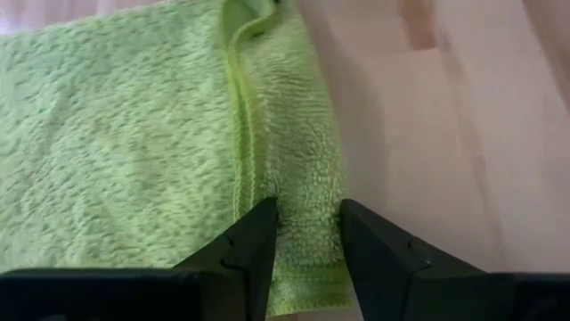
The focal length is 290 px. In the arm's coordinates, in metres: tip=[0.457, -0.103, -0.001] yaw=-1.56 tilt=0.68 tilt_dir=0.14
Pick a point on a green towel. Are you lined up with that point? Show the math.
Green towel: at (166, 127)
Spot straight below the gripper: (314, 213)
Gap right in the picture ≈ -0.065 m
Gap up in the picture ≈ 0.039 m
Picture right, in the arm's axes = (cos(yaw), sin(yaw)) = (cos(-1.56), sin(-1.56)) = (0.011, -1.000)
Picture up, in the arm's axes = (-sin(yaw), cos(yaw)) = (1.000, 0.011)
Move = gap right · picture right + gap up · picture up = -0.065 · (0.011, -1.000) + 0.039 · (1.000, 0.011) = (0.038, 0.065) m
New position = tip + move = (0.457, -0.103) + (0.038, 0.065) = (0.495, -0.038) m
Length of the move = √(0.038² + 0.065²) = 0.075 m
Lined up (within 0.02 m)? 0.075 ≥ 0.02, so no
